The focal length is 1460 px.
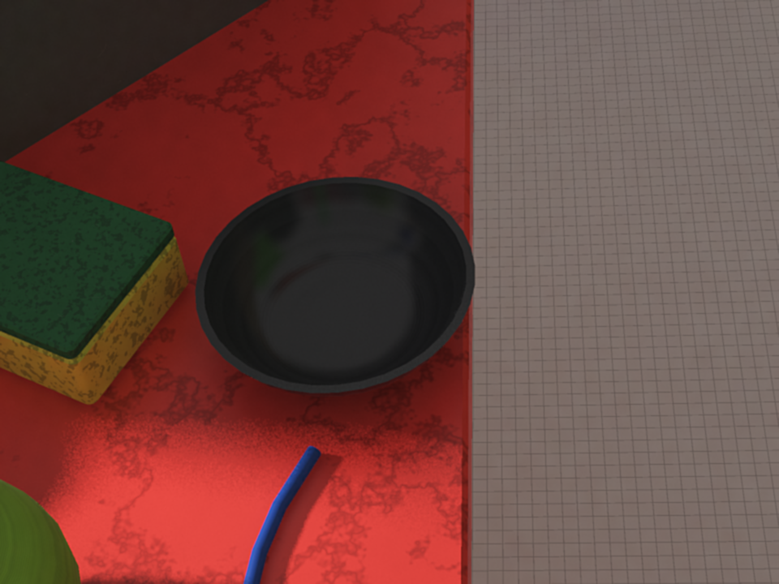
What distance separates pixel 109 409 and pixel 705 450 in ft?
3.056

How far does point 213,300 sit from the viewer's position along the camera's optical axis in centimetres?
49.7

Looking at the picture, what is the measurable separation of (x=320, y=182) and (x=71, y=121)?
0.129 m

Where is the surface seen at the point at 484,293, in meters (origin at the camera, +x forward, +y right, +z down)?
(1.481, 0.096, 0.001)

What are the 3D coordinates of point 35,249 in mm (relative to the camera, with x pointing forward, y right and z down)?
(504, -122, -15)

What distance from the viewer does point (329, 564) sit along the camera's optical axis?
0.453 m

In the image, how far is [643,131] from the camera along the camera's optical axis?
5.273 feet

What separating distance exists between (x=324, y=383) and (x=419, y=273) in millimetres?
55

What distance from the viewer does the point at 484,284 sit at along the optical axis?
148.8cm

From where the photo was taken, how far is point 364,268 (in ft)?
1.716

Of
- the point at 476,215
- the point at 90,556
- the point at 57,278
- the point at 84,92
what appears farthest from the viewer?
the point at 476,215

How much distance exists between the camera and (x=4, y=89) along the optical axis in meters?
0.560

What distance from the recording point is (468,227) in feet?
1.768

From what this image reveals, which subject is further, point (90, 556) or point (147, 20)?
point (147, 20)

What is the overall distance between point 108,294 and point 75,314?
0.042 feet

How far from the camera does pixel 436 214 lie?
50.8 centimetres

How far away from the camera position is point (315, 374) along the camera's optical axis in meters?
0.494

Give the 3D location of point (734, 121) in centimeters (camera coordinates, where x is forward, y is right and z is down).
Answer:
(160.5, 37.9, -18.8)

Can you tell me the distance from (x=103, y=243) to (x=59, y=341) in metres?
0.043

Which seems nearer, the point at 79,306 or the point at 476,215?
the point at 79,306

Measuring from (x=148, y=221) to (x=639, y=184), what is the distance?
1110 millimetres

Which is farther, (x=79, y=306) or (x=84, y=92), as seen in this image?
(x=84, y=92)

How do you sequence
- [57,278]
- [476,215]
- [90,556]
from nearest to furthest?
[90,556]
[57,278]
[476,215]
